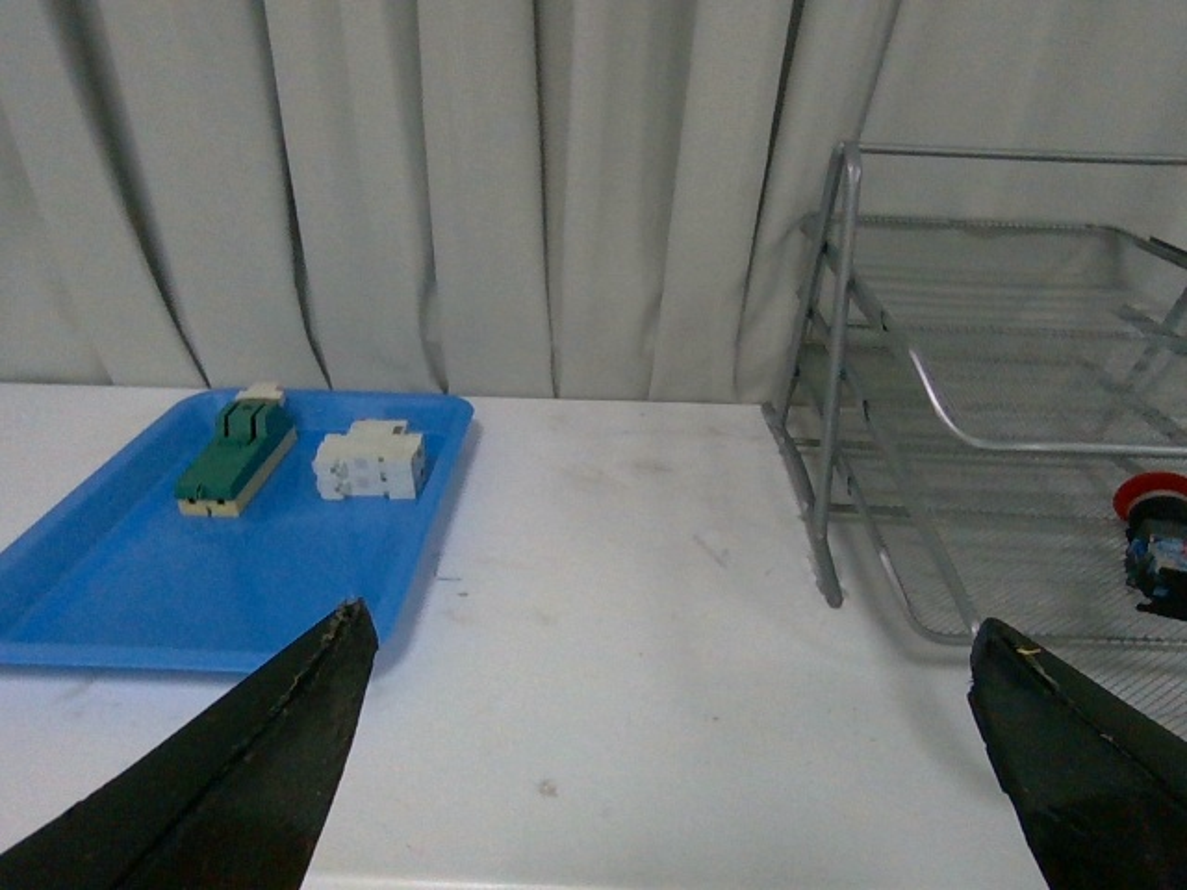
After spinning the image half a turn, is the white blocky component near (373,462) on the left-hand side?
no
In a 1x2 grid whose cells are indexed by decreasing x, which cell contains the white blocky component, column 1 or column 0?
column 1
